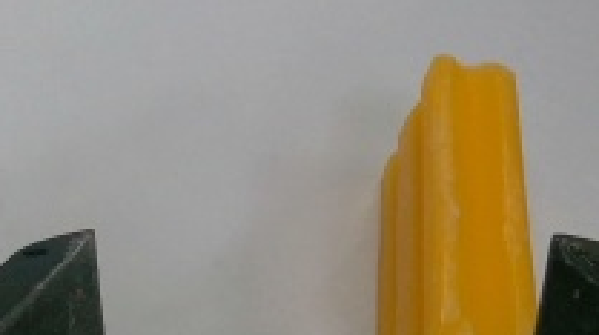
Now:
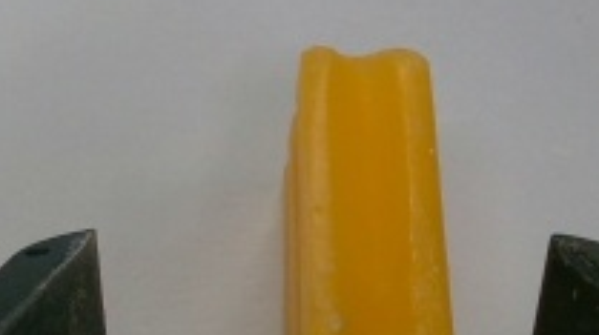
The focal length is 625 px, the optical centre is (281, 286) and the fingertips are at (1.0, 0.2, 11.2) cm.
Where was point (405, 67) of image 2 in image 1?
[502, 79]
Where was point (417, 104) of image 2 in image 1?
[509, 109]
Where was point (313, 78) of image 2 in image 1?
[439, 79]
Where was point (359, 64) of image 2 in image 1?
[470, 73]
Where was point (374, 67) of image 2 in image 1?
[480, 76]
